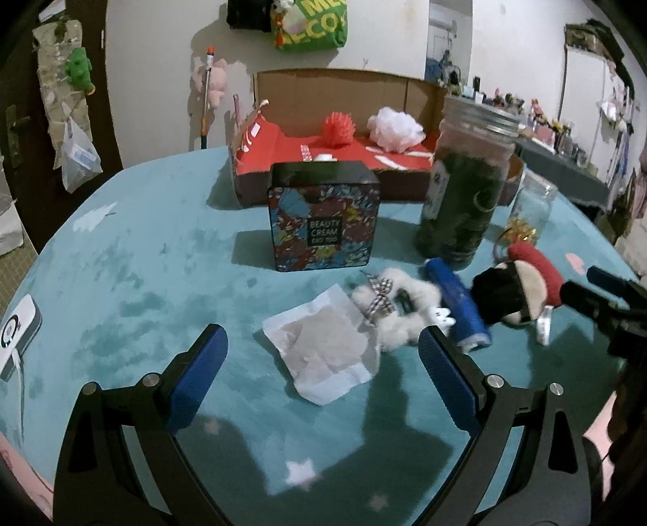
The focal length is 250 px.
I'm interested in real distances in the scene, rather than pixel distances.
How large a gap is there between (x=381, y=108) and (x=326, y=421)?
489 millimetres

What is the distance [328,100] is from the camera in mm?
391

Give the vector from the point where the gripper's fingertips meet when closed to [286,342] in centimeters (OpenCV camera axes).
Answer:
(-1.7, 0.8, -0.9)

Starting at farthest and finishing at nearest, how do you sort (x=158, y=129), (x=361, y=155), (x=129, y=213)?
(x=158, y=129)
(x=361, y=155)
(x=129, y=213)

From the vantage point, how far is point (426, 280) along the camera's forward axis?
0.564 ft

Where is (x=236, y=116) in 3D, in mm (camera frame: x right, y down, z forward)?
(-403, -675, 1006)

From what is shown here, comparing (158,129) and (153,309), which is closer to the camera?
(153,309)

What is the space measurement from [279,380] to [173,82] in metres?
1.403

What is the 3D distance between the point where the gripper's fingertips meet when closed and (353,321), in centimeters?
1.8

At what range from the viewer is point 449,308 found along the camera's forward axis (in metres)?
0.141

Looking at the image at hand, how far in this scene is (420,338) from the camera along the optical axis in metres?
0.108

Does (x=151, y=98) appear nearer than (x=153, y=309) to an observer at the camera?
No

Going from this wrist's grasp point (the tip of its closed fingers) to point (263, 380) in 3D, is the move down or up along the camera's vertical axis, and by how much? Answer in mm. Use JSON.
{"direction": "down", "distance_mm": 28}

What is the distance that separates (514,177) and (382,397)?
0.310 metres

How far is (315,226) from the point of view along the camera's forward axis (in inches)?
6.12

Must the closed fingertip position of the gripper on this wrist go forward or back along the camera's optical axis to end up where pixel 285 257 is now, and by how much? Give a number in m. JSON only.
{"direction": "forward", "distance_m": 0.038}

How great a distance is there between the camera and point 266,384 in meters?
0.114

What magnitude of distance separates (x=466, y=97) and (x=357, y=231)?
133.1 cm

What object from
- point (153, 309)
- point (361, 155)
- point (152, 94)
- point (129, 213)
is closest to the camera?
point (153, 309)

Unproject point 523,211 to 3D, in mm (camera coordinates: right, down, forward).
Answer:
(201, -47, 184)

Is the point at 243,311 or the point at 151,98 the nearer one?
the point at 243,311

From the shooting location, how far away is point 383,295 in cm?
14.4

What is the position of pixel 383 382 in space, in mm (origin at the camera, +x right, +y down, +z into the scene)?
(33, 65, 116)

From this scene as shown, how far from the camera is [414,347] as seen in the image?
0.131 metres

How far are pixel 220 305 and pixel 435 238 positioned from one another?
0.527 feet

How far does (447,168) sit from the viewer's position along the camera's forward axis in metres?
0.143

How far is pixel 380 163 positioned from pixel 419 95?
22.3cm
